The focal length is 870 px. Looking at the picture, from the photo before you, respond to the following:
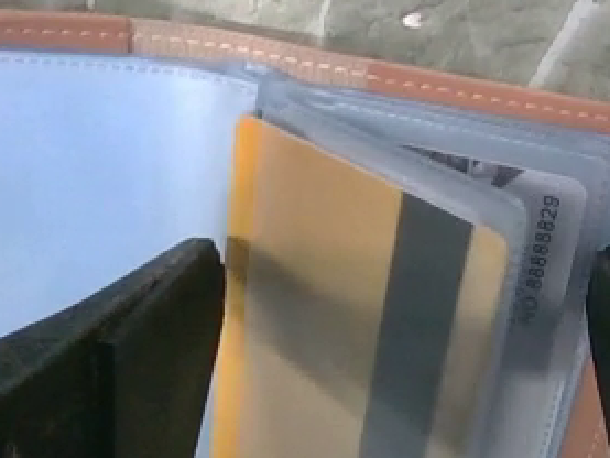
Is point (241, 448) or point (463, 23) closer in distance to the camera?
point (463, 23)

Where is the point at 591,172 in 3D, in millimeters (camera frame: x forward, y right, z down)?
(143, 49, -9)

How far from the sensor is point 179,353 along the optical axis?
0.428ft

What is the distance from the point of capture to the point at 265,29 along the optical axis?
0.501 feet

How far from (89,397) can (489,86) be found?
0.08m

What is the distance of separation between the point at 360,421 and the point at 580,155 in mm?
59

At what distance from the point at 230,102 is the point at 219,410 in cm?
6.0

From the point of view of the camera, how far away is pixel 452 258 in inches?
5.11

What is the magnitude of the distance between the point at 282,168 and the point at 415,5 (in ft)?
0.12

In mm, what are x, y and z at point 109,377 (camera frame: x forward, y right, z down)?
(104, -22, 17)

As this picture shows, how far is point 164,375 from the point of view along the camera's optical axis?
124 millimetres

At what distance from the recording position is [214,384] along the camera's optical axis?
170 mm

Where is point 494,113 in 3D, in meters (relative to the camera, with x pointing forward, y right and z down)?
(0.147, 0.033, -0.020)

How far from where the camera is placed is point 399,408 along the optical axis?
0.14 metres

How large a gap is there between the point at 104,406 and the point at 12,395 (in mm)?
16

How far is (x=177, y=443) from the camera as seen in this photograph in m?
0.13

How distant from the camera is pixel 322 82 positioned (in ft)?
0.50

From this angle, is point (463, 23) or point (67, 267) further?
point (67, 267)

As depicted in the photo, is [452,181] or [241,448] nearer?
[452,181]

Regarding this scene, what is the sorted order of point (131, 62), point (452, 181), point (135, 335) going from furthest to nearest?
point (131, 62) > point (452, 181) > point (135, 335)

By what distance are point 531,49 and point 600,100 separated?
0.01 metres

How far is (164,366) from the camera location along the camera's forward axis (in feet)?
0.41

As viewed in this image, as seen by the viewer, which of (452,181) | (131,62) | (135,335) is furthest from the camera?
(131,62)
